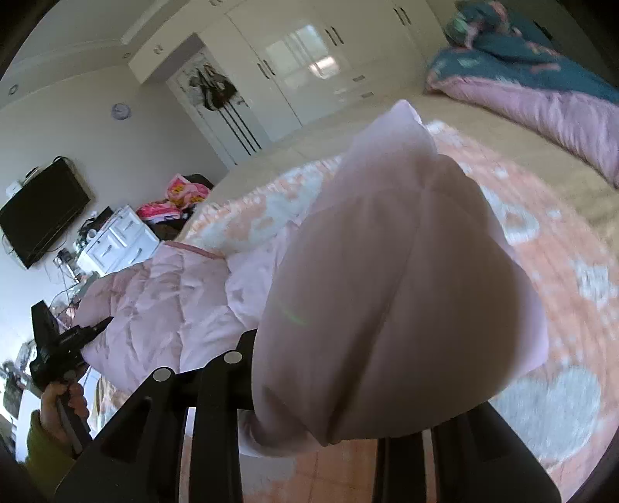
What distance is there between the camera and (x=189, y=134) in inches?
105.48

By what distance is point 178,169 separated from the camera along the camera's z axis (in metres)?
2.40

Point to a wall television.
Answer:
(43, 209)

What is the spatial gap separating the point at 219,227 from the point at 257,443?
0.75 metres

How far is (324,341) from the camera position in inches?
2.47

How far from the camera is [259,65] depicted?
6.156 feet

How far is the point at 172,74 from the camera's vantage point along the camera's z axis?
223.6 centimetres

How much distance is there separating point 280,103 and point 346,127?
1700 millimetres

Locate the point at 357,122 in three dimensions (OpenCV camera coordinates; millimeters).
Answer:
(222, -595, 940)

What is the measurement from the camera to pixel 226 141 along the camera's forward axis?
302.3 cm

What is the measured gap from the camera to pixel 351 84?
1.99m

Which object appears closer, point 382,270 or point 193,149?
point 382,270

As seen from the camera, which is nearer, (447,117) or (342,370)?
(342,370)

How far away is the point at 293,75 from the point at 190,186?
158.0cm

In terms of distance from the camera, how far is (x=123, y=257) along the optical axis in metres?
1.26

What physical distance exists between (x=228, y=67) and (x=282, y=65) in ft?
1.99

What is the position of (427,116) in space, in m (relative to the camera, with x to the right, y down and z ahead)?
(0.413, -0.478, 0.645)

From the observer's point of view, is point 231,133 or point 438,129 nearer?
point 438,129
